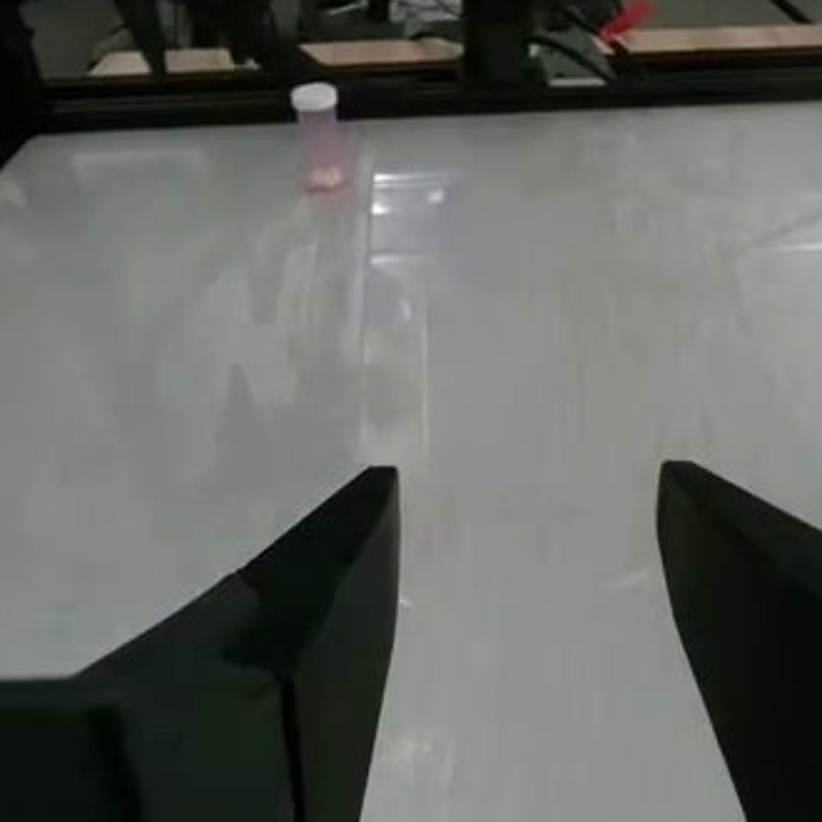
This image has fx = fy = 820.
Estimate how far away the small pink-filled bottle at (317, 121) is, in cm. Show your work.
True size ≈ 6.4 cm
Edges: (313, 83), (324, 189)
Size in the image = √((324 - 313)² + (189 - 83)²) = 107 px
Distance from the camera = focal length × true size / size in the image = 820 × 6.4 / 107 = 49.0 cm
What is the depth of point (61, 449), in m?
0.34
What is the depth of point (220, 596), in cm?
7.0
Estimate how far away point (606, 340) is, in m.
0.39
